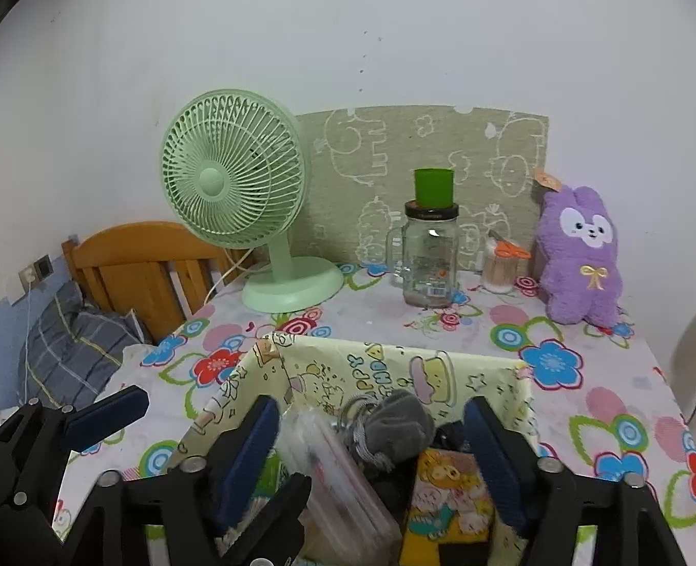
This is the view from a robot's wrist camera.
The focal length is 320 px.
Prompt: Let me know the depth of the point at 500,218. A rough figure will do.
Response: The camera is 19 inches from the point at 500,218.

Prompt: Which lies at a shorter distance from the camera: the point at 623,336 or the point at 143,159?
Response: The point at 623,336 sits closer.

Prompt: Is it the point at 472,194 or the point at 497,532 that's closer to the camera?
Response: It's the point at 497,532.

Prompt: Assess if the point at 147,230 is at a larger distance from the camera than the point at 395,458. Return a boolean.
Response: true

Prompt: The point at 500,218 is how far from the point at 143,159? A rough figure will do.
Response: It comes to 32 inches.

